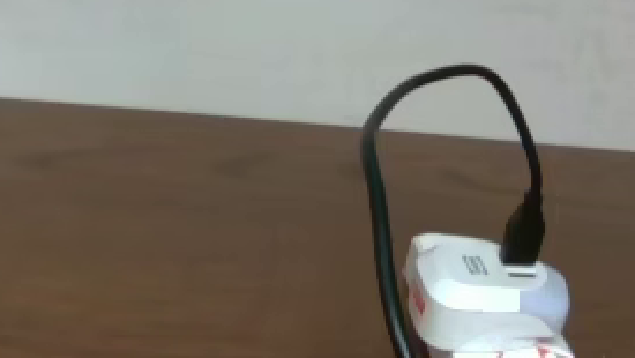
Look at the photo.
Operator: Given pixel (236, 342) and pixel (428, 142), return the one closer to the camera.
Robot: pixel (236, 342)
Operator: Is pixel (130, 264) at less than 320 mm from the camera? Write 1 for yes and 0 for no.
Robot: 0
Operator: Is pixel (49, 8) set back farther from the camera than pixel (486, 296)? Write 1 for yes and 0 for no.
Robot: 1
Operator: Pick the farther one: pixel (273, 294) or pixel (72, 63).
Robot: pixel (72, 63)
